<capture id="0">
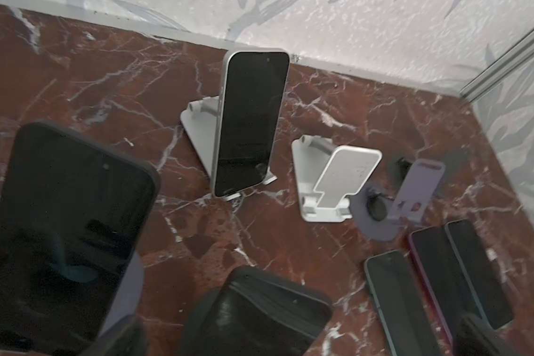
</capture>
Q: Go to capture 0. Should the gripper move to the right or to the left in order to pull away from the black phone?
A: left
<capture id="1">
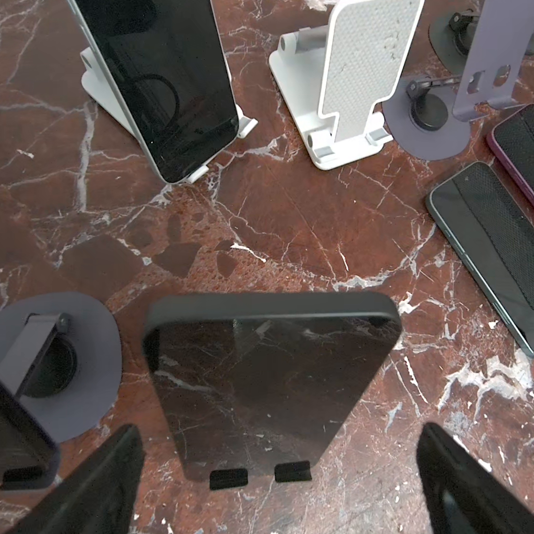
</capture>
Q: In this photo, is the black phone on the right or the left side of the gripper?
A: left
